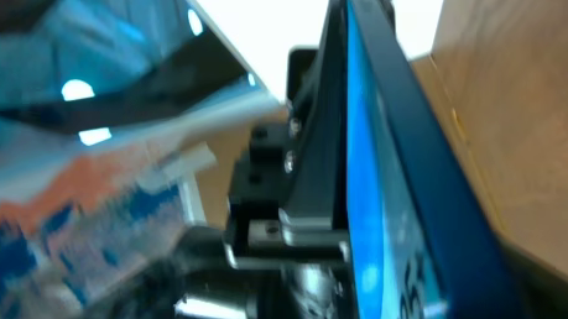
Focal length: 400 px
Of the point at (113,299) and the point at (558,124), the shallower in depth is the point at (113,299).
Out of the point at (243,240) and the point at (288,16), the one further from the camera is the point at (288,16).
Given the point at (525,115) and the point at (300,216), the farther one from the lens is the point at (525,115).
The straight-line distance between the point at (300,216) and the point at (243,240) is 1.4 inches.
